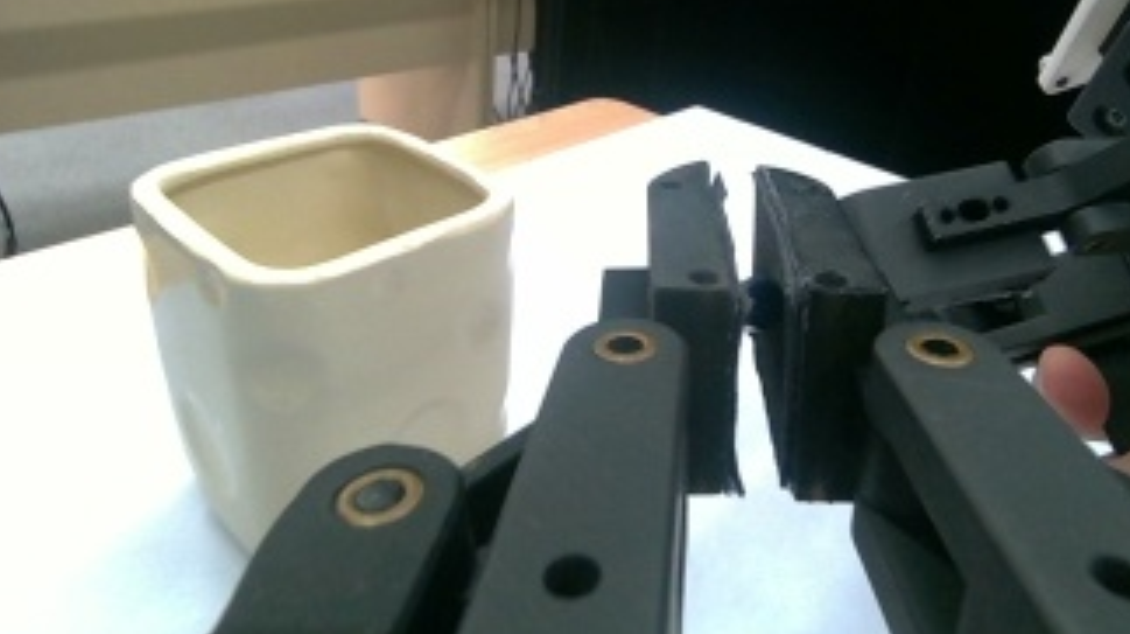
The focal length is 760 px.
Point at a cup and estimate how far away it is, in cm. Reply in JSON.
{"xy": [327, 232], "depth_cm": 24.9}
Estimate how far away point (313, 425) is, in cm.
18.4
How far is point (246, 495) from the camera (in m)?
0.20
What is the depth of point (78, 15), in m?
1.25
